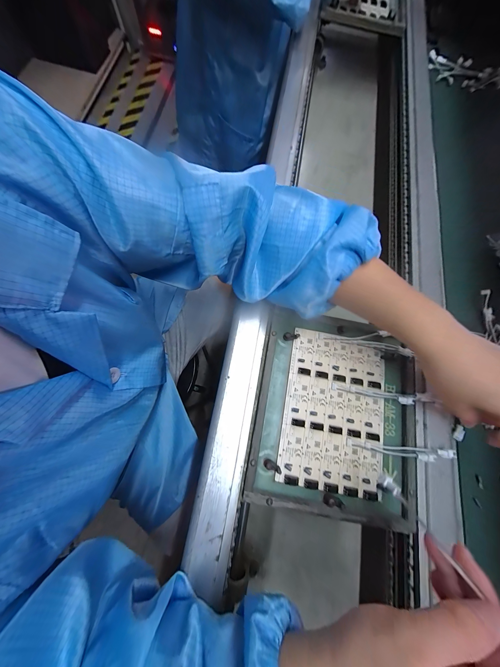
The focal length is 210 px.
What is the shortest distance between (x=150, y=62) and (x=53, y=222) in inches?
86.76

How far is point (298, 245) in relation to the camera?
0.211 meters

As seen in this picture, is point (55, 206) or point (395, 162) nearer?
point (55, 206)

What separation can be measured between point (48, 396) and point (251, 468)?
0.213m

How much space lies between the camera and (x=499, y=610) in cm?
13.2

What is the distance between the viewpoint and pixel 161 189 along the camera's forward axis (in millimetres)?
182

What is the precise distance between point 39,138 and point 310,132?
755 mm

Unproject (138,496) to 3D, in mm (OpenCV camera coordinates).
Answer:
(-221, 323, 422)

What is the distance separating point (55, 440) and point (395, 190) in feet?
2.132

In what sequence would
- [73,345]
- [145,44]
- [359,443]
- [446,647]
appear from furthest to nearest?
[145,44] > [359,443] > [73,345] > [446,647]

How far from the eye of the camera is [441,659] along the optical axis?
118 millimetres

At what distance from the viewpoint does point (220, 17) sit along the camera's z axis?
1.576 ft

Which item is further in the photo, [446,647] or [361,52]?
[361,52]

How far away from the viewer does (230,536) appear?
0.237 m

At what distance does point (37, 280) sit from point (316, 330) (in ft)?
0.965

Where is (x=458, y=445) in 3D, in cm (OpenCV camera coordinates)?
(26.6, 14.3, 27.1)

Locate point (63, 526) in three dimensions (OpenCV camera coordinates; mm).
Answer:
(-184, 191, 210)

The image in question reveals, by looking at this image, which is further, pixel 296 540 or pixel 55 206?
pixel 296 540

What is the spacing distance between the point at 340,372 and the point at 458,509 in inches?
7.94

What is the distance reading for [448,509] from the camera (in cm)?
25.1

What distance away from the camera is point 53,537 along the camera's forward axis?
201 millimetres

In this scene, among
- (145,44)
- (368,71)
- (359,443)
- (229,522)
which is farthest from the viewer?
(145,44)

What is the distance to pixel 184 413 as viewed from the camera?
0.452m
